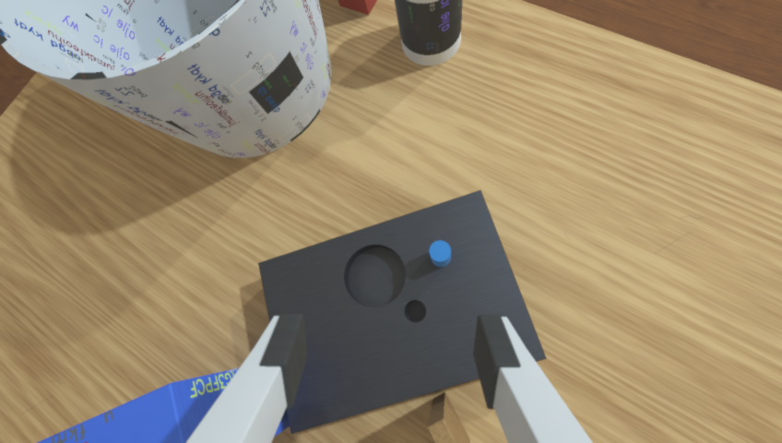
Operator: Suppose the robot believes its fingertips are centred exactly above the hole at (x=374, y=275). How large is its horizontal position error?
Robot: ~0.049 meters
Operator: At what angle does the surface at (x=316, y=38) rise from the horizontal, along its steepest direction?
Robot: ~81°
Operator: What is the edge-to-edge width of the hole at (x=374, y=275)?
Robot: ~0.046 meters
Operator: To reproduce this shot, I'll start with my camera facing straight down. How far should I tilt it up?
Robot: ~17°
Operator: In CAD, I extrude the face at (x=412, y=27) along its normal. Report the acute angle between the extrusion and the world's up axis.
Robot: ~90°
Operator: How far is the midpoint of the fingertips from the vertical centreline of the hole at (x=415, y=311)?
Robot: ~0.012 meters
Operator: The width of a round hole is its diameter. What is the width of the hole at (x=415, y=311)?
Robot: ~0.016 meters
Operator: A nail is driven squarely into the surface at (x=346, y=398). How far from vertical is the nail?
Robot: ~0°
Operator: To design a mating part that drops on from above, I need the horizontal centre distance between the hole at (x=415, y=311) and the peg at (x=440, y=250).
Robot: ~0.042 meters
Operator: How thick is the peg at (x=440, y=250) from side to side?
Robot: ~0.014 meters
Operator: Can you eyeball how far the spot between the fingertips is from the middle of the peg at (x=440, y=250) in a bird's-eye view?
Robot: ~0.053 meters
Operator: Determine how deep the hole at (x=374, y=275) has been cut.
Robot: ~0.013 meters
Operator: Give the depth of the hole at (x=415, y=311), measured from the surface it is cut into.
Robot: ~0.017 meters
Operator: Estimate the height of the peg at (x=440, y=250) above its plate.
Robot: ~0.025 meters
